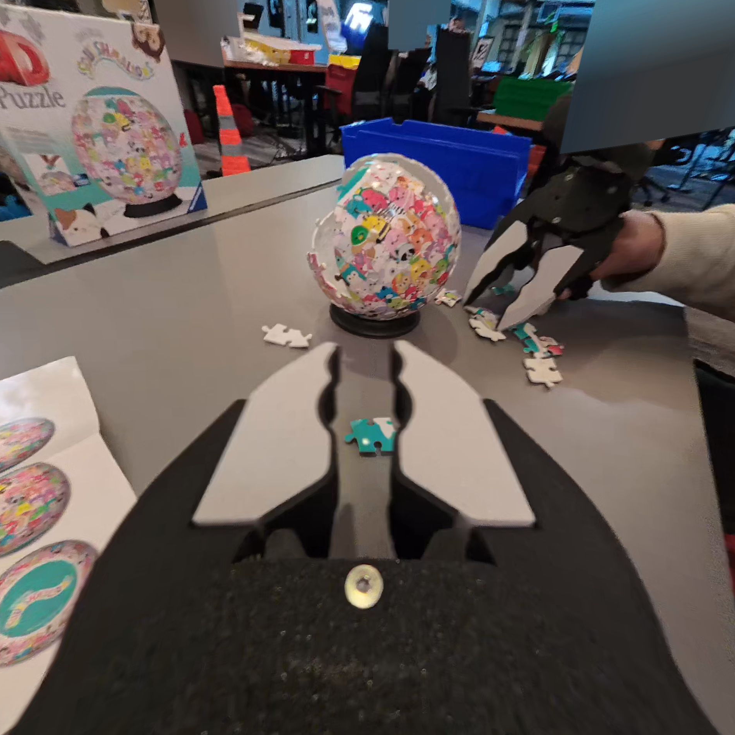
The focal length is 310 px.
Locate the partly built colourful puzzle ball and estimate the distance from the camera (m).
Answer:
(385, 238), 0.210 m

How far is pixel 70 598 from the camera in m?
0.139

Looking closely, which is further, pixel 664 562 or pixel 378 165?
pixel 378 165

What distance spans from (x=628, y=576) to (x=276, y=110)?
19.838 ft

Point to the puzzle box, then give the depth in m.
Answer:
[92,129], 0.341 m

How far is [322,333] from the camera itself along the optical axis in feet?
0.934

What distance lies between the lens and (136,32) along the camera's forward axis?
1.112ft

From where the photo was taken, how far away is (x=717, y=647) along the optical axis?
14.2 centimetres

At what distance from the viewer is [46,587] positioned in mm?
141

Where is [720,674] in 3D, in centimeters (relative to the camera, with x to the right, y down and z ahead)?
(15.4, 13.4, 13.5)

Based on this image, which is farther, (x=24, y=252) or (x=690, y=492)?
(x=24, y=252)

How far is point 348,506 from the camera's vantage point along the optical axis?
6.93 inches

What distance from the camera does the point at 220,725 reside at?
0.037 metres

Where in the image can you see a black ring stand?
(372, 325)

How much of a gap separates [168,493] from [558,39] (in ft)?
25.056

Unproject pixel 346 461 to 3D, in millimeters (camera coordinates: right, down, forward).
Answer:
(-13, 59, 196)

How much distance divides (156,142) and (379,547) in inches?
20.42

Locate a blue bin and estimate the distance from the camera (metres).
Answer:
[443,161], 0.463 metres

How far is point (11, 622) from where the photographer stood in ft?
0.432

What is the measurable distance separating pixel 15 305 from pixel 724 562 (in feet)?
1.789

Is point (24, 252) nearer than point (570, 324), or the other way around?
point (570, 324)
